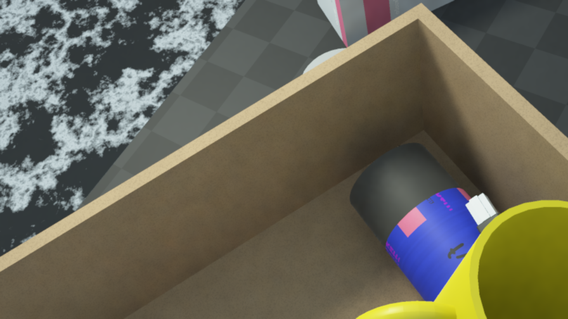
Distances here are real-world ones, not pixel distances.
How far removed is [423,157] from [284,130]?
0.09m

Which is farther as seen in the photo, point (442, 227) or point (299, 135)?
point (299, 135)

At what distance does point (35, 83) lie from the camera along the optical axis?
1692 mm

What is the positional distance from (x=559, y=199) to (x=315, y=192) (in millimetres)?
168

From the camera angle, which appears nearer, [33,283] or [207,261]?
[33,283]

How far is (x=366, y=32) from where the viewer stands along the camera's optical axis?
20.75 inches

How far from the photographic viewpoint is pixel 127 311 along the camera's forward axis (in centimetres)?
44.8

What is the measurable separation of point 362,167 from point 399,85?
7.5 centimetres

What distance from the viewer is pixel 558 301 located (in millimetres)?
299

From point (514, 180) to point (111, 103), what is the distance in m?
1.34

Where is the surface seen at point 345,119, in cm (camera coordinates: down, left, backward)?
(-2.5, -3.8, -41.8)

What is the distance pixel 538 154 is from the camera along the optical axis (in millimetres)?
342

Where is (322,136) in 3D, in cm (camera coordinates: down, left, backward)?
(-1.4, -2.4, -41.8)

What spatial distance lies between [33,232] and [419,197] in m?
1.25

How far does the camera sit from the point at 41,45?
1760 millimetres

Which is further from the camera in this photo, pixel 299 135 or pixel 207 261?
pixel 207 261

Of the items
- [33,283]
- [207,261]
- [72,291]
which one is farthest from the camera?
[207,261]

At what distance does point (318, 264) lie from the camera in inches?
17.47

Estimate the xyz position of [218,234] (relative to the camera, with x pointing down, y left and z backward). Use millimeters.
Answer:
(49, 43, -438)

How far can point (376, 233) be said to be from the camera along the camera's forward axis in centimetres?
41.0

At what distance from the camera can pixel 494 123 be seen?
0.37 m

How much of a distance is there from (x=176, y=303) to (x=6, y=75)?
146.5 centimetres

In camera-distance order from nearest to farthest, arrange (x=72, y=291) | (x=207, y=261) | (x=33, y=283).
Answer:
(x=33, y=283), (x=72, y=291), (x=207, y=261)
